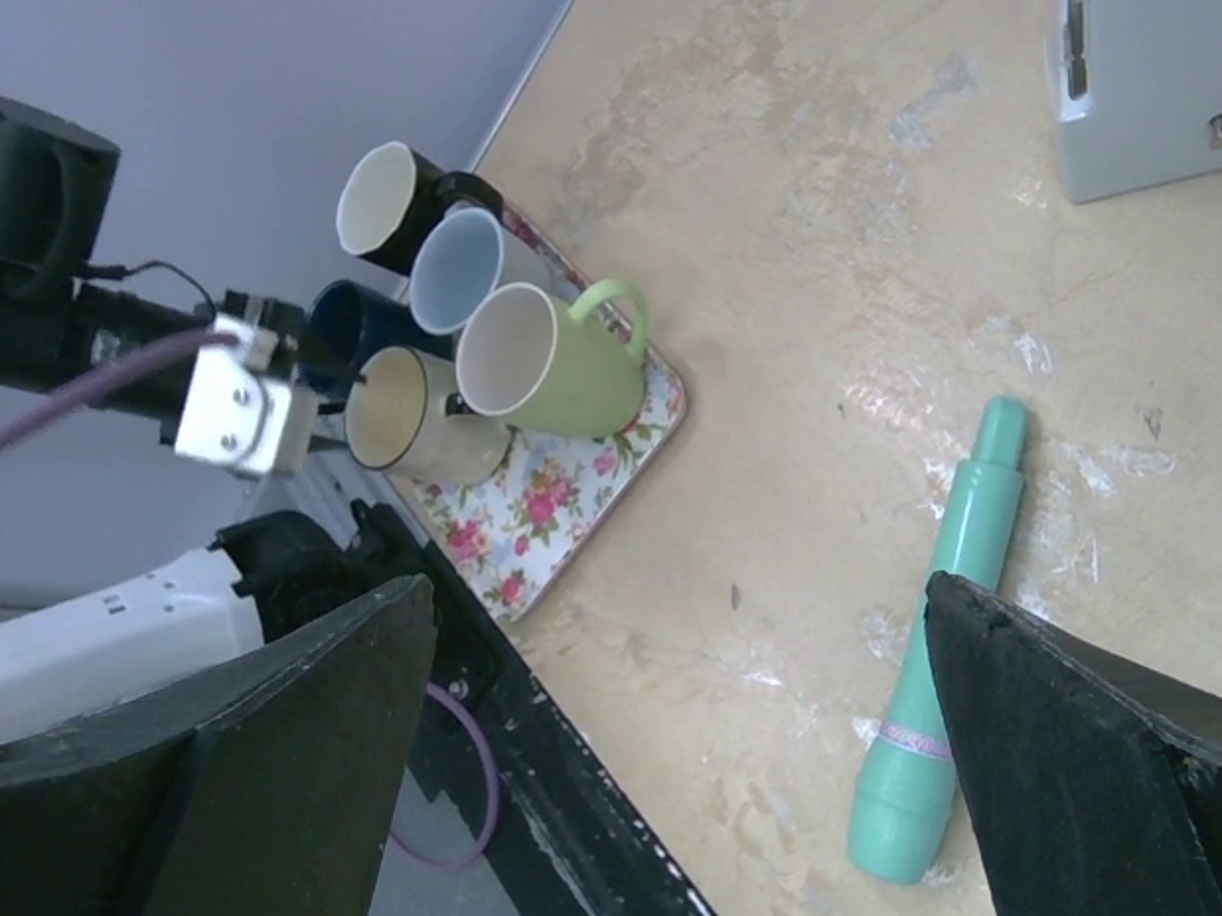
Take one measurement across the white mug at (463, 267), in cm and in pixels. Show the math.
Real size ≈ 8.7 cm
Opposite edges: (408, 289), (525, 244)
Size in pixels = √((525 - 408)² + (289 - 244)²) = 125 px
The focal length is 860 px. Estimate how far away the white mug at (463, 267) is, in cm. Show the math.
Distance = focal length · real size / size in pixels = 860 · 8.7 / 125 = 59.9 cm
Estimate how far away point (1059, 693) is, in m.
0.099
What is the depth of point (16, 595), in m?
0.756
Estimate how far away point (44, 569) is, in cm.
76.2
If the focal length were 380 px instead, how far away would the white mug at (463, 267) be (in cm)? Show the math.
Distance = focal length · real size / size in pixels = 380 · 8.7 / 125 = 26.4 cm
